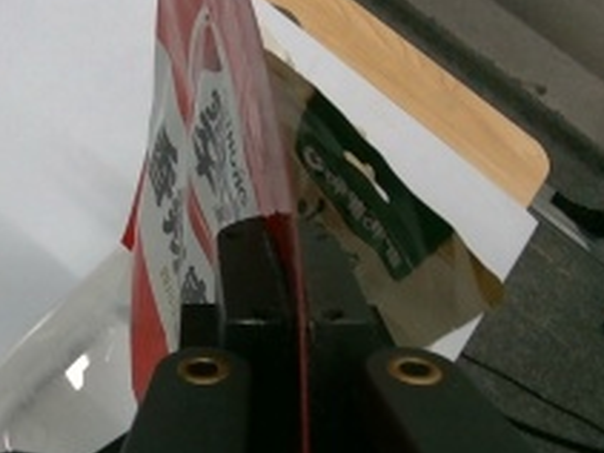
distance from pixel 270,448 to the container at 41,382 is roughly 27.3 cm
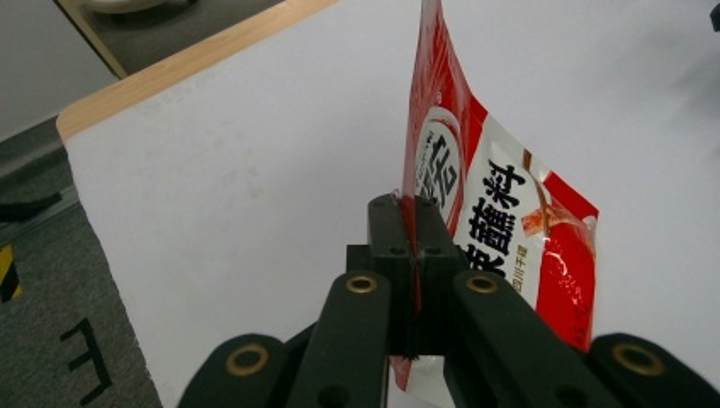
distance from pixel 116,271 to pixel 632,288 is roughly 35.7 cm
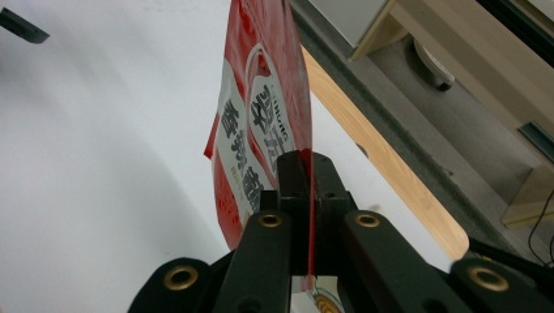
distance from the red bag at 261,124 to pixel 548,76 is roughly 138.8 cm
